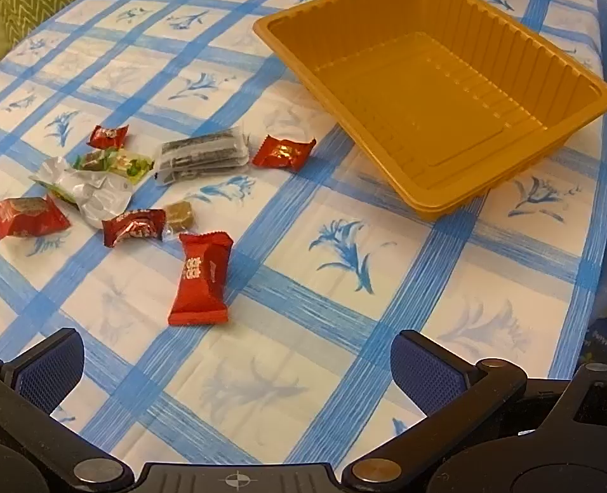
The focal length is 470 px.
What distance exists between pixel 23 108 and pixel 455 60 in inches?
20.37

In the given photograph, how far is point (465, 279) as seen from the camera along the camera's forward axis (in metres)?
0.315

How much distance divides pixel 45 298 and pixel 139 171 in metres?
0.142

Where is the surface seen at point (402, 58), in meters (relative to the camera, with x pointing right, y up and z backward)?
(0.106, 0.191, -0.459)

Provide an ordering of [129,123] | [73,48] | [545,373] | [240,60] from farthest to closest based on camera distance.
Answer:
[73,48], [240,60], [129,123], [545,373]

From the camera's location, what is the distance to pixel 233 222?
368 mm

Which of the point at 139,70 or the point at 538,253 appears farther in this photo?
the point at 139,70

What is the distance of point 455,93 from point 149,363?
1.162 feet

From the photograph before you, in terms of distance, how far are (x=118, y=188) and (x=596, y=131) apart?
442 millimetres

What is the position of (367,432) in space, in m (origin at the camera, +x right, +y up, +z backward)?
(0.039, -0.108, -0.262)

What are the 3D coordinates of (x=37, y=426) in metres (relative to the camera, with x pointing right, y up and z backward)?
(-0.040, -0.029, -0.062)

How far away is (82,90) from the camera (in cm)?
51.3

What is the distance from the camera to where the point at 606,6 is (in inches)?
22.09

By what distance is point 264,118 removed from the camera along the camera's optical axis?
438mm

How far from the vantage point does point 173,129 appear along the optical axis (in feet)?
1.460

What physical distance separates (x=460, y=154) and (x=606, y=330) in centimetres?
91.7

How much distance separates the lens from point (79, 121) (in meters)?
0.476

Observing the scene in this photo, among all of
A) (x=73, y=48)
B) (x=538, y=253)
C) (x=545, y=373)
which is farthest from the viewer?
(x=73, y=48)

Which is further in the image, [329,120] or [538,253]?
[329,120]

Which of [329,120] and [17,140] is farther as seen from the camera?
[17,140]

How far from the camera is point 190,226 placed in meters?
0.368

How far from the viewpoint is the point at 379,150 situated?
305 millimetres

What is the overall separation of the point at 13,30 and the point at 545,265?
155.7cm
